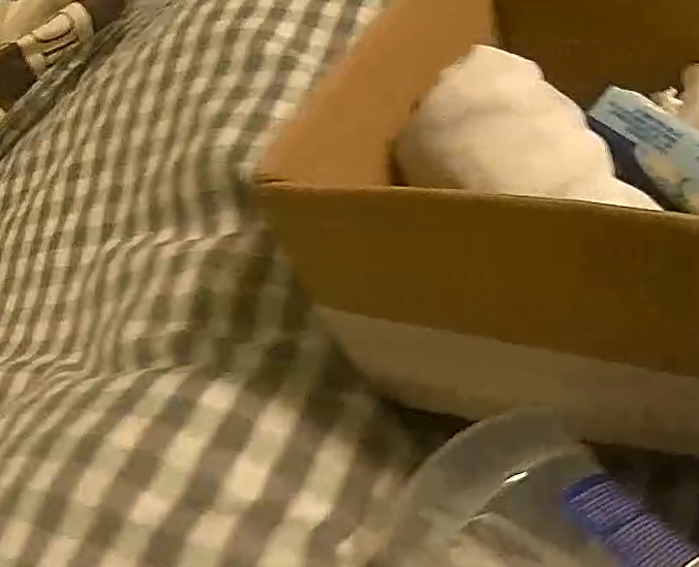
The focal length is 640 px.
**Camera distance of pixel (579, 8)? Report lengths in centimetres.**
24.5cm.

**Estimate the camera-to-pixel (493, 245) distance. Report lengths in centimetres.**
11.7cm.

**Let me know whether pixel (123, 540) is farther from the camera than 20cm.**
Nope.

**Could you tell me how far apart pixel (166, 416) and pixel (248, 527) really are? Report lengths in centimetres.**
4.2cm.

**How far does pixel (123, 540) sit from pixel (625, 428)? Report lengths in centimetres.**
12.8cm.

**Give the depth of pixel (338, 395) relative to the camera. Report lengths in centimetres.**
18.4cm.

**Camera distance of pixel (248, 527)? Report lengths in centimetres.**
14.6cm.

